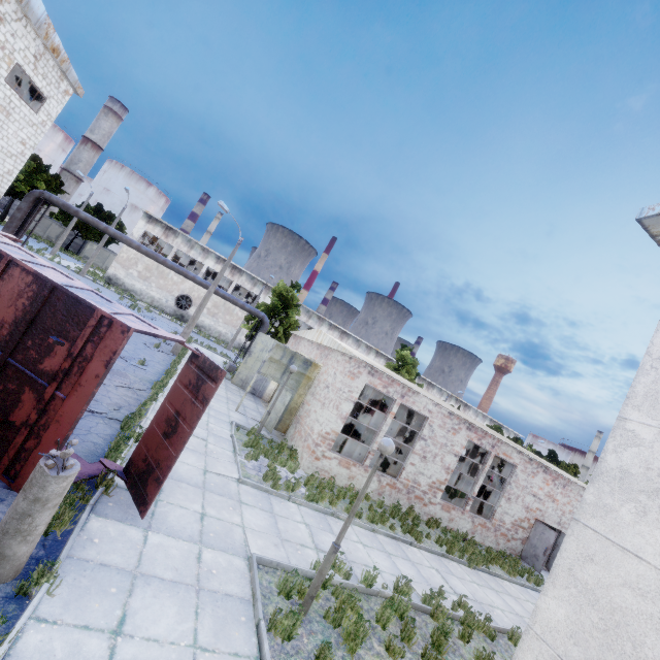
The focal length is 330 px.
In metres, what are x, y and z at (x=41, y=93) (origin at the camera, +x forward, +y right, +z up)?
(17.09, -14.93, 12.26)

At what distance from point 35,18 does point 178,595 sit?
2234 centimetres

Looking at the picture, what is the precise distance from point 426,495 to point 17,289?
1608cm

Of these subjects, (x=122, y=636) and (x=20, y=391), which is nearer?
(x=122, y=636)

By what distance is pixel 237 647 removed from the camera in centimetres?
474

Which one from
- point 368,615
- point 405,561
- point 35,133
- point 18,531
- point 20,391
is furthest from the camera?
point 35,133

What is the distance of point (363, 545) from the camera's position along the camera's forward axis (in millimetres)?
9789

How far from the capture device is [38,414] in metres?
5.39

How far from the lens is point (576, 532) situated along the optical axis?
12.8 feet

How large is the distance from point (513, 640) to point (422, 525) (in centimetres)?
569

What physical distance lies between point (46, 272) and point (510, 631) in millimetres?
14120

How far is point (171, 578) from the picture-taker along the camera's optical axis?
5266 millimetres

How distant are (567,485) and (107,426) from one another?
73.0 feet

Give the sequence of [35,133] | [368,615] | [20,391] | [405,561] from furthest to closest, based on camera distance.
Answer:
1. [35,133]
2. [405,561]
3. [368,615]
4. [20,391]

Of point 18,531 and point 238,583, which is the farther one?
point 238,583

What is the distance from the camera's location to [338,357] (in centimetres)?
1561

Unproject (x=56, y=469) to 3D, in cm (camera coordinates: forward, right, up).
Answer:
(417, -346, -177)

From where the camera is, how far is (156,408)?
37.6 ft

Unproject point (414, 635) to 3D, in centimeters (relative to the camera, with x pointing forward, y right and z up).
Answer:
(659, 168, -610)

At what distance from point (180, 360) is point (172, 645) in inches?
649

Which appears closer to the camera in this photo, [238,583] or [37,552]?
[37,552]

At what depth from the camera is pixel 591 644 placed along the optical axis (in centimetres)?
336

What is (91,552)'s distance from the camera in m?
4.96
